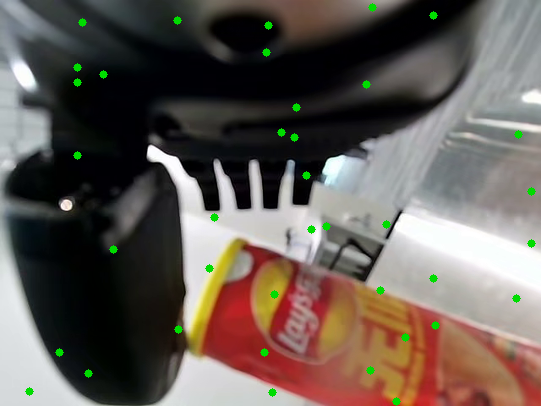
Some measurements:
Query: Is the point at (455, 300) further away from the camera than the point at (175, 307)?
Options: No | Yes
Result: Yes
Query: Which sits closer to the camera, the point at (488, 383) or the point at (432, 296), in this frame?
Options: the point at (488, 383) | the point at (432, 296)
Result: the point at (488, 383)
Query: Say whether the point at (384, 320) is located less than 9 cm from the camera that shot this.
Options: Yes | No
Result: No
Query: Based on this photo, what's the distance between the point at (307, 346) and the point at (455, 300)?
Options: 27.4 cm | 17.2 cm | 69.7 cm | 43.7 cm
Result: 27.4 cm
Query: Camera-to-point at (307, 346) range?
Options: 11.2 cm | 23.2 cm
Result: 11.2 cm
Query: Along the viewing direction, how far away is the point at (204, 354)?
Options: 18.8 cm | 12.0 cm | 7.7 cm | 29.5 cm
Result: 12.0 cm
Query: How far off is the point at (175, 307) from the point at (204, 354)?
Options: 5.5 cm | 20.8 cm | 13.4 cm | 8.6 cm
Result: 5.5 cm
